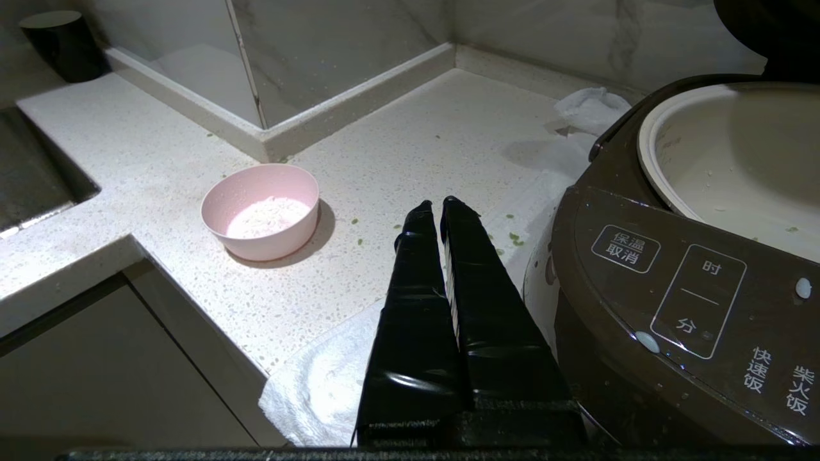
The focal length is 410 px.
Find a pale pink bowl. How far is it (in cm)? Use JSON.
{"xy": [277, 180], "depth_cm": 47.5}
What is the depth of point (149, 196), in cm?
50.4
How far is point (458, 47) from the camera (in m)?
0.743
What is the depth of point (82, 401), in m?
0.522
